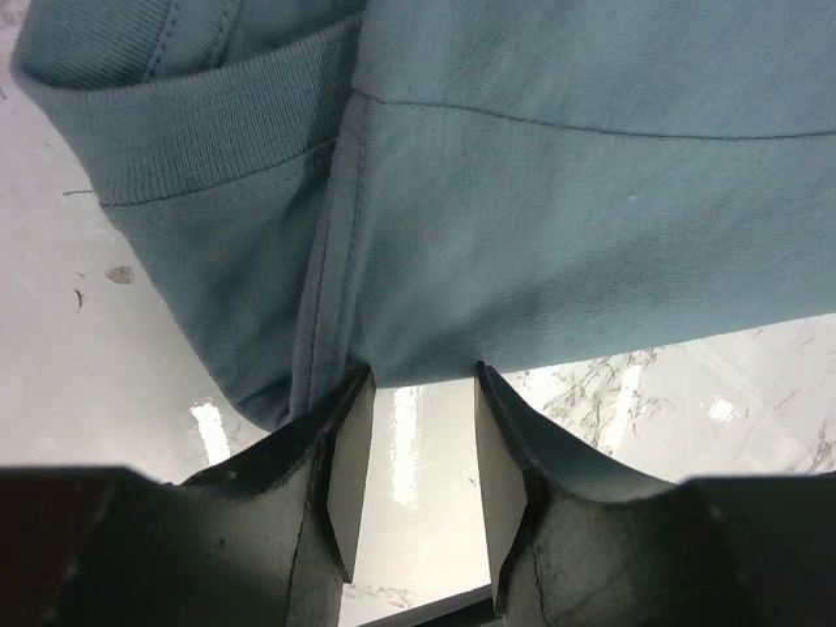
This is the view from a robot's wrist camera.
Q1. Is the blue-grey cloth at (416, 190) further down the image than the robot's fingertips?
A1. no

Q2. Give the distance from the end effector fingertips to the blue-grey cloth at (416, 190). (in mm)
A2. 57 mm

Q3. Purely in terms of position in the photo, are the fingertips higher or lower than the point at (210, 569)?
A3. higher

